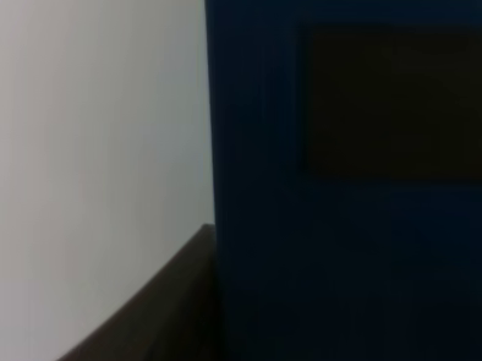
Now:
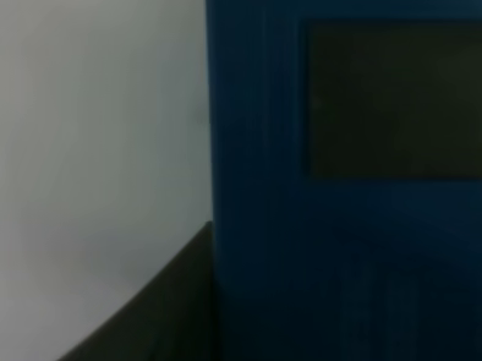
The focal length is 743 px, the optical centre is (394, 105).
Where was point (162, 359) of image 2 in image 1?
on the gripper
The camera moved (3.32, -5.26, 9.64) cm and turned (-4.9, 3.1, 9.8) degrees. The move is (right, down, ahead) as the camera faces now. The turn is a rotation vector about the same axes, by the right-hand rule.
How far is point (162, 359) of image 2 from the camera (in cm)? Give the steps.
Same point in image 1: it moves with the camera, so can't triangulate
Estimated depth: about 9.2 cm
